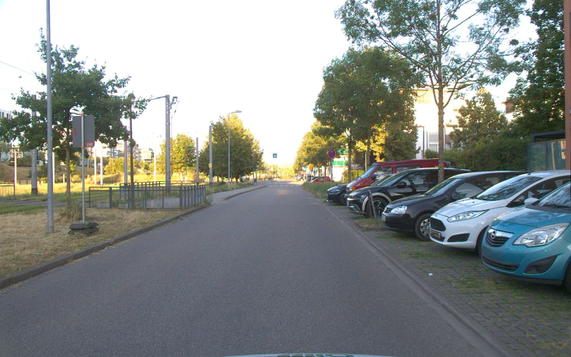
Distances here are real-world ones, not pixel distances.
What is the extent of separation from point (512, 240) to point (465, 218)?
2.61 meters

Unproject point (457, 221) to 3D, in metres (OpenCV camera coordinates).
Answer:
(2.98, 0.77, 8.54)

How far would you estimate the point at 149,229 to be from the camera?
547 inches

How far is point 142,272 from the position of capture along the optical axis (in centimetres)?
776

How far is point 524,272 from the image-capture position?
19.7 ft

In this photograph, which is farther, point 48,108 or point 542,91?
point 542,91

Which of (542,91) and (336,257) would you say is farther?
(542,91)

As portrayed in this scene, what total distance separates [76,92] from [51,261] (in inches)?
293

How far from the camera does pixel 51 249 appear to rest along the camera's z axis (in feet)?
30.6

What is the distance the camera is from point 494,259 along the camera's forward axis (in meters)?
6.49

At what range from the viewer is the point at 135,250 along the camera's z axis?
33.2 feet

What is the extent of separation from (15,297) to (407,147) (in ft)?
191

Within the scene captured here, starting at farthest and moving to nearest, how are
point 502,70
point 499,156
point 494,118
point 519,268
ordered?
point 494,118 → point 499,156 → point 502,70 → point 519,268

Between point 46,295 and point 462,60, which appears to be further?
point 462,60

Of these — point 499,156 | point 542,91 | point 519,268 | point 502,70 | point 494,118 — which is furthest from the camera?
point 494,118

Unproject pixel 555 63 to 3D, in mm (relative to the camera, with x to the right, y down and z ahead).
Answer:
(12787, -5168, 23178)

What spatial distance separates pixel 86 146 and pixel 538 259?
10246 millimetres

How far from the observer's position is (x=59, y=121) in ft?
45.4

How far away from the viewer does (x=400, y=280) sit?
7062mm

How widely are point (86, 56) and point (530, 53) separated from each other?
13.2 m

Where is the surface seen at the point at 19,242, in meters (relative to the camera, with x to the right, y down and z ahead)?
(-5.86, 1.39, 10.40)

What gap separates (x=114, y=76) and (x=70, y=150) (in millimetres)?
2636

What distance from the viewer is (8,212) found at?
17218 millimetres
